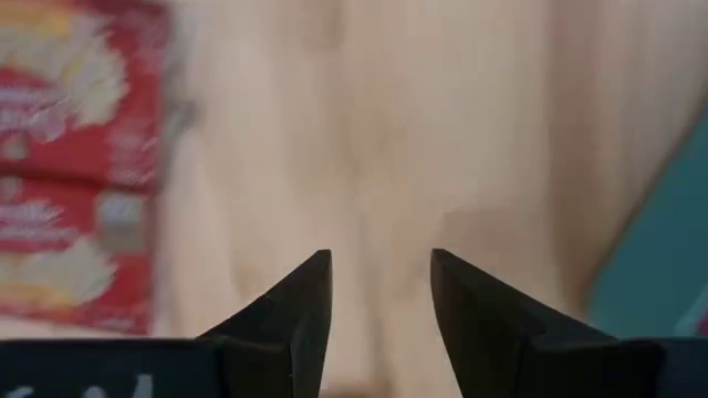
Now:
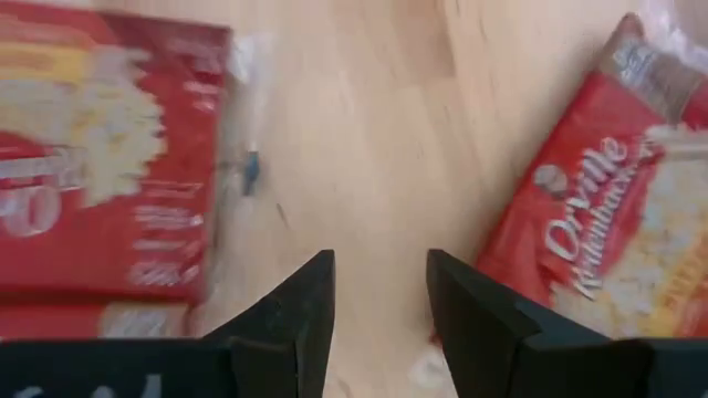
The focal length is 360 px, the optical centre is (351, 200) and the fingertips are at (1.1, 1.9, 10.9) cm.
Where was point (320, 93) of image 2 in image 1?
[238, 55]
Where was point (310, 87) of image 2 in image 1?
[230, 50]
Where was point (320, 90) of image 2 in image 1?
[238, 53]
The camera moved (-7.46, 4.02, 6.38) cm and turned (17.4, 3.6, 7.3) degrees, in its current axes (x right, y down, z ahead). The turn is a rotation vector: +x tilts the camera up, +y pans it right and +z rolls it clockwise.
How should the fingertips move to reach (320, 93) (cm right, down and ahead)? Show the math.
Same point in image 1: (238, 55)
Lens distortion: small
Corrected for the turn = (238, 55) rotated by (-17.4, -3.6, -7.3) degrees = (211, 185)
Disparity in x = 211 - 320 = -109 px
Pixels from centre = 211 - 351 = -140 px
Depth = (focal length * move right - pixels from centre * move ahead) / disparity = (360 * (-7.46) - (-140) * 6.38) / (-109) = (-2685.6 - (-893.2)) / (-109) = -1792.4 / (-109) = 16.4 cm
Right of the camera = (x - centre x) * depth / focal length = (320 - 351) * 16.4 / 360 = -1.4 cm
Down from the camera = (y - centre y) * depth / focal length = (93 - 200) * 16.4 / 360 = -4.9 cm
Offset = (right, down, depth) - fingertips = (-1.4, -4.9, 16.4) - (1.1, 1.9, 10.9) = (-2.5, -6.8, 5.5) cm
If I closed now, would that point be between the fingertips? no
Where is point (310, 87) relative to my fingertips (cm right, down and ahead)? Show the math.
Same point in image 1: (230, 50)
Lens distortion: small
Corrected for the turn = (230, 50) rotated by (-17.4, -3.6, -7.3) degrees = (203, 182)
Disparity in x = 203 - 310 = -107 px
Pixels from centre = 203 - 351 = -148 px
Depth = (focal length * move right - pixels from centre * move ahead) / disparity = (360 * (-7.46) - (-148) * 6.38) / (-107) = (-2685.6 - (-944.24)) / (-107) = -1741.36 / (-107) = 16.3 cm
Right of the camera = (x - centre x) * depth / focal length = (310 - 351) * 16.3 / 360 = -1.9 cm
Down from the camera = (y - centre y) * depth / focal length = (87 - 200) * 16.3 / 360 = -5.1 cm
Offset = (right, down, depth) - fingertips = (-1.9, -5.1, 16.3) - (1.1, 1.9, 10.9) = (-3.0, -7.0, 5.4) cm
If I closed now, would that point be between the fingertips? no
